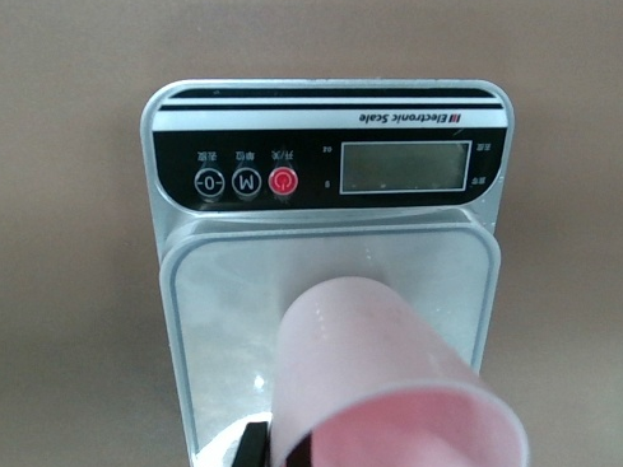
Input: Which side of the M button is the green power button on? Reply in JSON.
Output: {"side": "right", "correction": "the power button is red, not green"}
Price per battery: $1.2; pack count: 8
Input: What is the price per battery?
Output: $1.2 per battery
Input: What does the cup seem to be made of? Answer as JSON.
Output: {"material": "plastic"}
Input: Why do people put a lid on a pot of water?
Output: A lid traps heat so the water boils faster.
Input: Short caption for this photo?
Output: Pink cup over an electronic scale
Input: What's the z-distance of the spot at (x=474, y=220) from the camera?
Output: approx. 21.9cm
